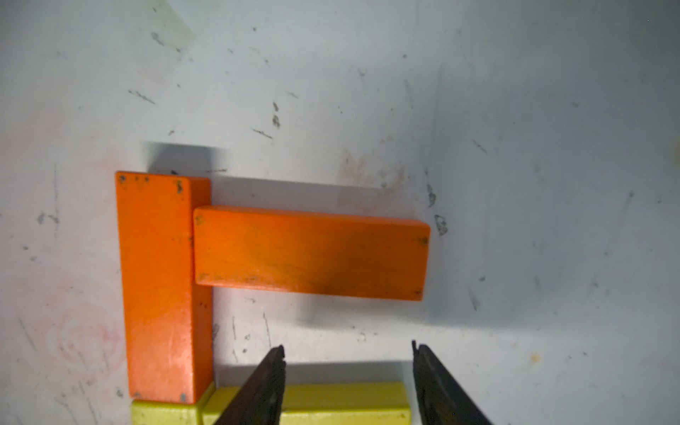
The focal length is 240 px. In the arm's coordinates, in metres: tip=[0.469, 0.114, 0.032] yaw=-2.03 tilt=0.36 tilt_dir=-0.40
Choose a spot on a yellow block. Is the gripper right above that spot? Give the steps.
Yellow block: pixel (329, 403)
Where the gripper would land: (345, 334)
Error right in the image ≈ -0.007 m
Error up in the image ≈ -0.026 m
Image right, in the arm's axes = (cos(yaw), sin(yaw)) = (cos(-2.03), sin(-2.03)) = (-0.443, -0.896)
Image up, in the arm's axes = (-sin(yaw), cos(yaw)) = (0.896, -0.443)
Move = error right · image right + error up · image up = -0.007 · (-0.443, -0.896) + (-0.026) · (0.896, -0.443) = (-0.020, 0.018) m
Goal = tip + move = (0.469, 0.114) + (-0.020, 0.018) = (0.449, 0.132) m
Distance to move = √((-0.020)² + 0.018²) = 0.027 m
Lined up (within 0.02 m)? 0.027 ≥ 0.02, so no
